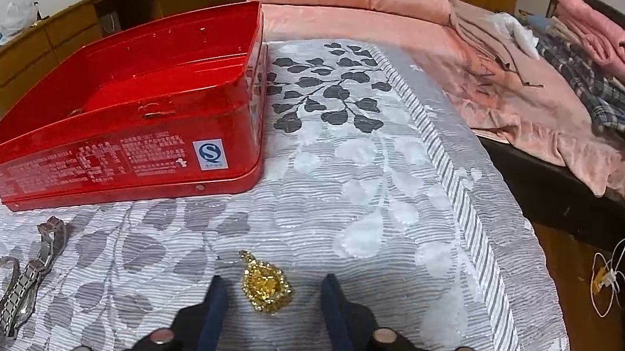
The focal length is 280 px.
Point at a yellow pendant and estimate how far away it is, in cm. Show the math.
Location: (266, 288)
Edges: (243, 291), (278, 268)
Size in the image = √((278 − 243)² + (291 − 268)²) = 42 px
True size ≈ 1.9 cm
Distance = focal length × true size / size in the image = 280 × 1.9 / 42 = 12.7 cm
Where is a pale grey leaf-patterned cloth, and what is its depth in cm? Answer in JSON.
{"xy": [379, 190], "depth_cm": 15.4}
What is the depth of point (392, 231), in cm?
13.7
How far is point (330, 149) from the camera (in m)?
0.179
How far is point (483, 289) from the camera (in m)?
0.110
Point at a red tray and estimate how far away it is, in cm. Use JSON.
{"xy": [156, 109], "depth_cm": 11.7}
